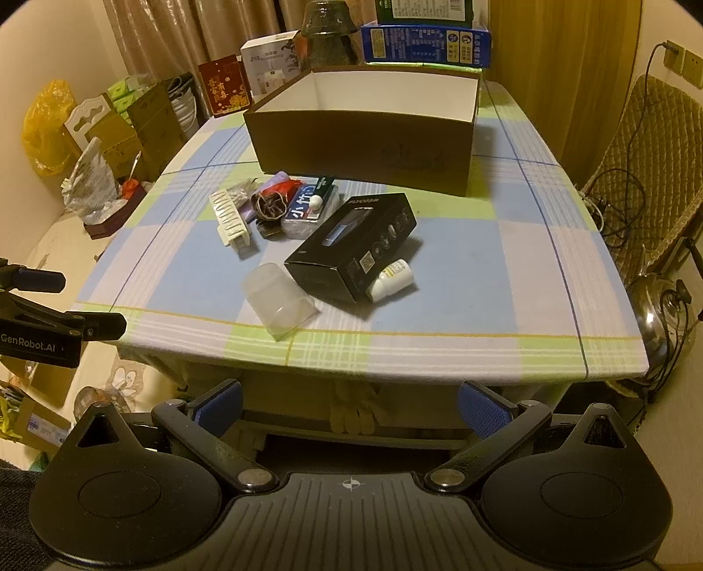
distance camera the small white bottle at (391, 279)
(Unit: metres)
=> 0.320 metres
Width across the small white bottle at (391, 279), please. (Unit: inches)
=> 1.1 inches
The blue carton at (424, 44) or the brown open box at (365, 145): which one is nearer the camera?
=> The brown open box
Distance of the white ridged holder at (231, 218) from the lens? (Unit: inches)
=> 15.2 inches
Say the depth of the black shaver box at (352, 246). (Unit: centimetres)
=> 29.3 centimetres
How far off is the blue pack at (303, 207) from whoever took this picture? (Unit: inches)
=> 15.6 inches
